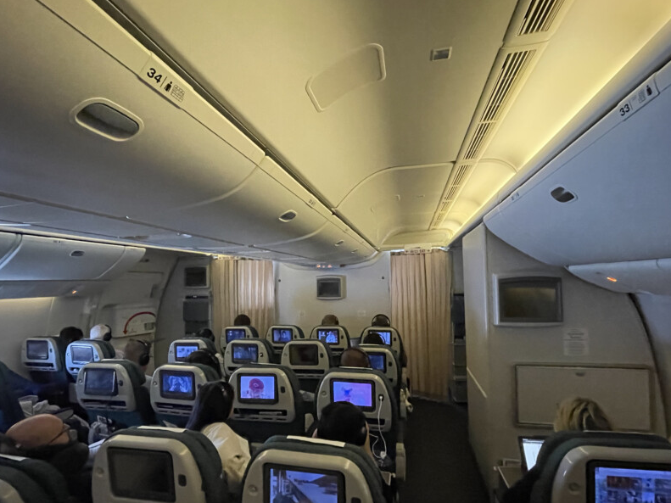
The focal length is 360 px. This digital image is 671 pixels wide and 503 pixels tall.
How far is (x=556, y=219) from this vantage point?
2391 mm

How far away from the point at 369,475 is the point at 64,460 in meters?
2.04

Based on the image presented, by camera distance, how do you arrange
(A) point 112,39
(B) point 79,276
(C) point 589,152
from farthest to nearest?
(B) point 79,276
(C) point 589,152
(A) point 112,39

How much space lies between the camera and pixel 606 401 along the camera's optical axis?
358 cm

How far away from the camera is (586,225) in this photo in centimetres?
217

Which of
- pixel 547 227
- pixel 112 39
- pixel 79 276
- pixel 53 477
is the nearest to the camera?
pixel 112 39

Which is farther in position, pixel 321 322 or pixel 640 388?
pixel 321 322

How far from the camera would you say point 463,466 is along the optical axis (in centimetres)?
458

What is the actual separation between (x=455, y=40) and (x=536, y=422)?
3.87m

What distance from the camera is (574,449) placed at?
1.62 m

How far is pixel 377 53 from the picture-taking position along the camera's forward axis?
51.3 inches

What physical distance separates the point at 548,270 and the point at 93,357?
20.2 feet

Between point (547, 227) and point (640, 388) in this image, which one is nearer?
point (547, 227)

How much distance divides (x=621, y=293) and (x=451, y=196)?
1985mm

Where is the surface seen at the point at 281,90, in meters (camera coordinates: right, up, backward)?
(-0.19, 0.56, -1.31)

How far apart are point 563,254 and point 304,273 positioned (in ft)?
21.1

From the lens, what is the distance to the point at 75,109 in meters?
0.99

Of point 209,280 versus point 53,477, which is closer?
point 53,477

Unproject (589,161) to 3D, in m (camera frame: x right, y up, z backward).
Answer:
(1.07, 0.37, -1.57)

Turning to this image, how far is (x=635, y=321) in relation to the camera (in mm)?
3642

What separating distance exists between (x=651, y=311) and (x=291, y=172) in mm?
3895

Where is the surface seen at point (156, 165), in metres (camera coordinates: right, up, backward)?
(-0.70, 0.33, -1.42)

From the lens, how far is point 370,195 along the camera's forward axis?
3.41 m
